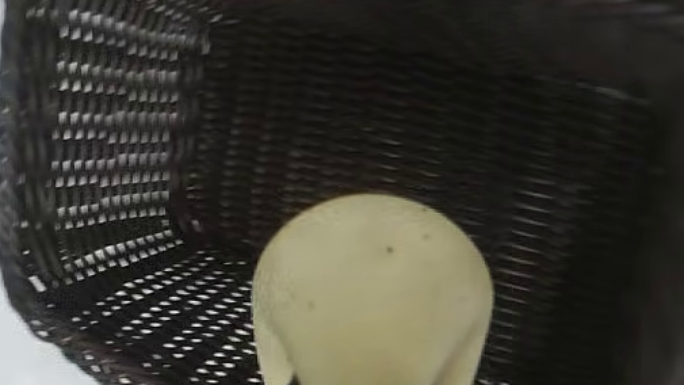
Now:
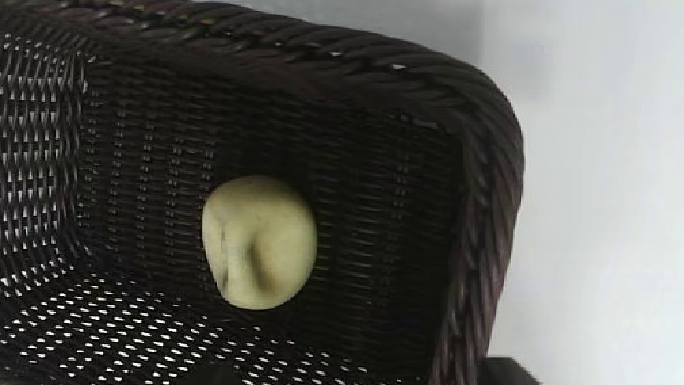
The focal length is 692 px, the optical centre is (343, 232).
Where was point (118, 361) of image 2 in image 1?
[228, 346]
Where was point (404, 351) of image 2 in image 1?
[557, 365]
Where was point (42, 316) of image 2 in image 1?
[147, 290]
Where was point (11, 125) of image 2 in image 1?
[129, 82]
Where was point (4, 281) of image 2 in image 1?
[109, 249]
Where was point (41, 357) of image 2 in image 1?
[145, 333]
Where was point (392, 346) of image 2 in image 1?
[542, 357]
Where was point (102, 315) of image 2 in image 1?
[210, 294]
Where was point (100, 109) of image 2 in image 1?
[222, 72]
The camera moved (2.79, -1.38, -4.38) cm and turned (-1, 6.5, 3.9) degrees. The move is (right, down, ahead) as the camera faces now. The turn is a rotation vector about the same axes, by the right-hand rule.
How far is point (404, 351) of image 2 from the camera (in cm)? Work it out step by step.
Match in image 1: (557, 365)
Lens distortion: small
With the camera's turn undone = (557, 365) rotated by (1, -6.5, -3.9) degrees = (481, 337)
Shift in x = 481 - 404 = 77 px
Pixels from centre = 481 - 343 = 138 px
Depth = (focal length * move right - pixels from centre * move ahead) / shift = (692 * 2.79 - 138 * (-4.38)) / 77 = (1930.68 - (-604.44)) / 77 = 2535.12 / 77 = 32.9 cm
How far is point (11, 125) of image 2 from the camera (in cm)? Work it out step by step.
Match in image 1: (129, 82)
Lens distortion: small
With the camera's turn undone = (129, 82) rotated by (1, -6.5, -3.9) degrees = (28, 81)
Shift in y = 81 - 125 = -44 px
Pixels from centre = 81 - 232 = -151 px
Depth = (focal length * move down - pixels from centre * move ahead) / shift = (692 * (-1.38) - (-151) * (-4.38)) / (-44) = (-954.96 - 661.38) / (-44) = -1616.34 / (-44) = 36.7 cm
